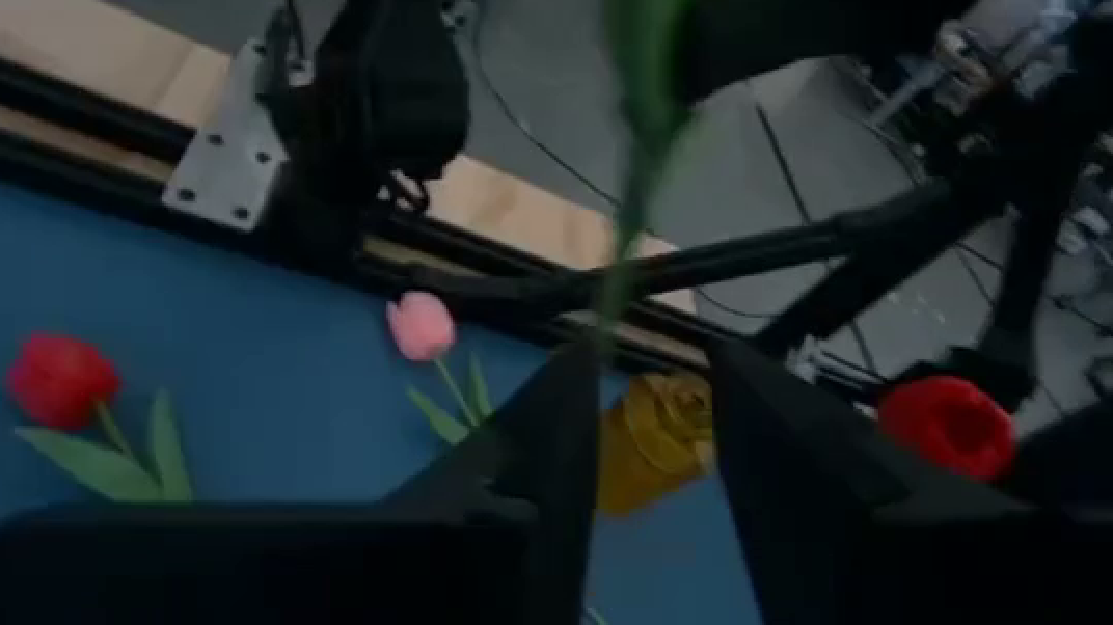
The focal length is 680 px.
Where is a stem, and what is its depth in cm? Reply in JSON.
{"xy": [445, 374], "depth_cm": 44.0}
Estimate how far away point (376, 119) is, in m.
0.344
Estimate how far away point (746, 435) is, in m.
0.088
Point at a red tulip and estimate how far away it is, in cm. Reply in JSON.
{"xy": [63, 378], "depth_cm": 29.2}
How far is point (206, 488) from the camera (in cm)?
32.2
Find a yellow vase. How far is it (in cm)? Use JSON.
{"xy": [659, 451], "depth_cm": 40.7}
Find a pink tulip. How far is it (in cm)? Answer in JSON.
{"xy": [418, 314], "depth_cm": 42.9}
